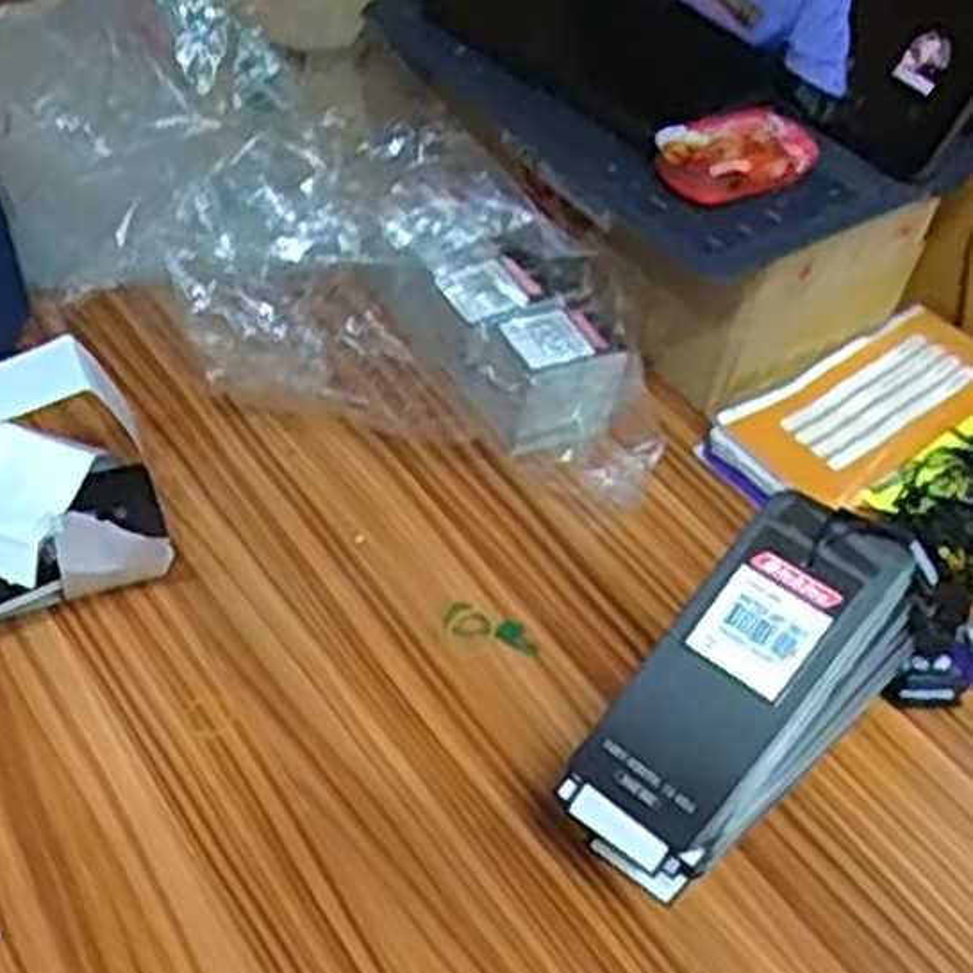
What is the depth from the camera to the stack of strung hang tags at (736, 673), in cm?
44.4
